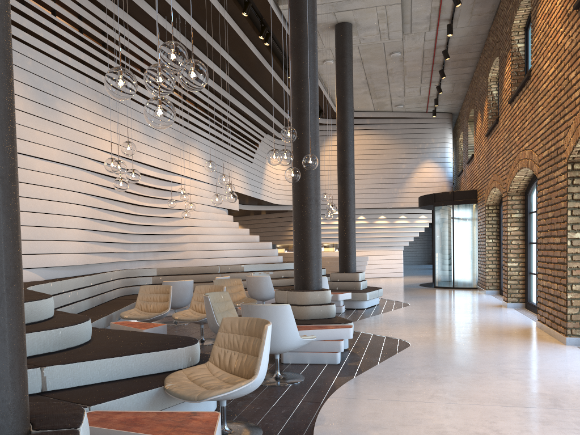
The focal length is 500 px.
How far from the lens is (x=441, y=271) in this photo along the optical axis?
14.5 m

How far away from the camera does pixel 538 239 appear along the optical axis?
7.38m

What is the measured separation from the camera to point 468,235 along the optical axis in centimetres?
1409

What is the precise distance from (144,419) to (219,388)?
0.66 meters

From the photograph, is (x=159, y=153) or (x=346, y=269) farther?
(x=346, y=269)

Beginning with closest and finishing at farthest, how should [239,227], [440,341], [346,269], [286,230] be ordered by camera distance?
1. [440,341]
2. [346,269]
3. [286,230]
4. [239,227]

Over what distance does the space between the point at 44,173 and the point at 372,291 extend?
642cm

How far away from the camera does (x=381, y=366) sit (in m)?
5.09

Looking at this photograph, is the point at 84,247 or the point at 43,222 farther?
the point at 84,247

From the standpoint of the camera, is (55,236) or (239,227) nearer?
(55,236)

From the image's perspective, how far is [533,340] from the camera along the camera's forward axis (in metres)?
6.38

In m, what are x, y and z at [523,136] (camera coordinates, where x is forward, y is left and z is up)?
(8.51, -3.86, 1.32)

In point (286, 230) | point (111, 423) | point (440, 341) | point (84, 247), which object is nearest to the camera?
point (111, 423)

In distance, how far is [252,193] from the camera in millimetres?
15612

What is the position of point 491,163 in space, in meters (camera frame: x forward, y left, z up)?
(11.66, -4.60, 1.22)

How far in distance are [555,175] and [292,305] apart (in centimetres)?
380

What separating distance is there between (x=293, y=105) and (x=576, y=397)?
4.59 meters

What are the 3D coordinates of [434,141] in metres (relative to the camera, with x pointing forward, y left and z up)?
(18.93, -5.31, 2.77)

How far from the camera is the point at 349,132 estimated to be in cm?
1094

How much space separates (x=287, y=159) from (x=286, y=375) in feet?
7.19

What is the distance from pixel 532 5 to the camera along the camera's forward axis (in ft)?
26.2

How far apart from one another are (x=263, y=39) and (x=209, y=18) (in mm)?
1363

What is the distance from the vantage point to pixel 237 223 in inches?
513
